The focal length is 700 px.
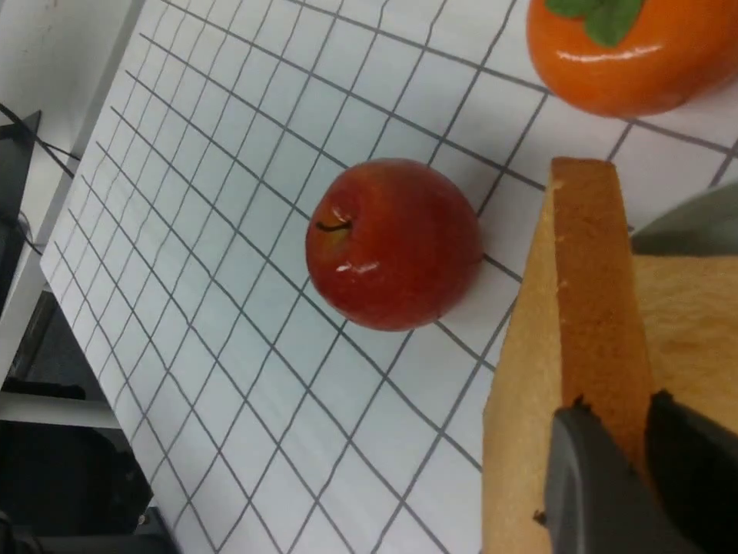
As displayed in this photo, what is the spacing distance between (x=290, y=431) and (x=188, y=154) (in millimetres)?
289

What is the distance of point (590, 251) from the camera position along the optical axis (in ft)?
0.539

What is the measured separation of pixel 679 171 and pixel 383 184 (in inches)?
4.63

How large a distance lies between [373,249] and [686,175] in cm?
12.6

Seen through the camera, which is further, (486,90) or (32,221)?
(32,221)

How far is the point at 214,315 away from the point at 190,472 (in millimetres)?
112

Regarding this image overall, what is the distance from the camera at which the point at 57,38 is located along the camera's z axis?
959 mm

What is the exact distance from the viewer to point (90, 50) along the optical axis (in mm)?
839

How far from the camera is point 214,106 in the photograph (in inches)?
22.90

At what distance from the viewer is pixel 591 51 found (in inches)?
10.19

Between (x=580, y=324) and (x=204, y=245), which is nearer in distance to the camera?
(x=580, y=324)

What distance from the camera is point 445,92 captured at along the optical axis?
388mm

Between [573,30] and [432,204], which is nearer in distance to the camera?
[573,30]

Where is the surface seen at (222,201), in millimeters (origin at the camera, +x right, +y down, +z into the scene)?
(-113, -58, 536)

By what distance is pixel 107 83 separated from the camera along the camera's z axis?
0.798m

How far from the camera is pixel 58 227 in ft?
2.591

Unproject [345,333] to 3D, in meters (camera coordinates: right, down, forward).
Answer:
(-0.014, 0.033, 0.400)

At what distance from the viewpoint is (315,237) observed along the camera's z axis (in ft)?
1.060

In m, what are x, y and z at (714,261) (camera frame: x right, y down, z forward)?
(0.116, -0.005, 0.239)

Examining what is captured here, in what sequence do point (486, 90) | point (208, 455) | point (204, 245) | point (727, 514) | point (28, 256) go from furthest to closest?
point (28, 256) > point (204, 245) > point (208, 455) > point (486, 90) > point (727, 514)

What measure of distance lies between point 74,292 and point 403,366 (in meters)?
0.479

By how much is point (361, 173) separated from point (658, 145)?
123 millimetres

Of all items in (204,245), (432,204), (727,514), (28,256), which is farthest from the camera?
(28,256)
